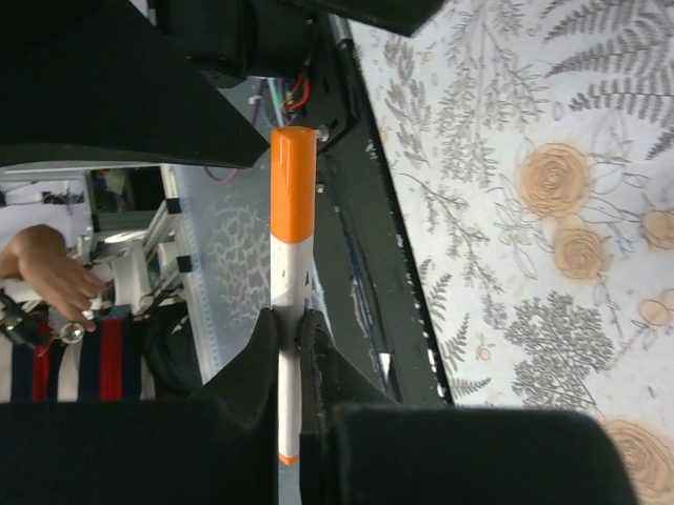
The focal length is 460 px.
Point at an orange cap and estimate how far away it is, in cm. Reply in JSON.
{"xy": [292, 207], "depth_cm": 12.4}
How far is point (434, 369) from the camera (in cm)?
33.3
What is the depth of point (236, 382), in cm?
8.4
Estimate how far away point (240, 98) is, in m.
0.55
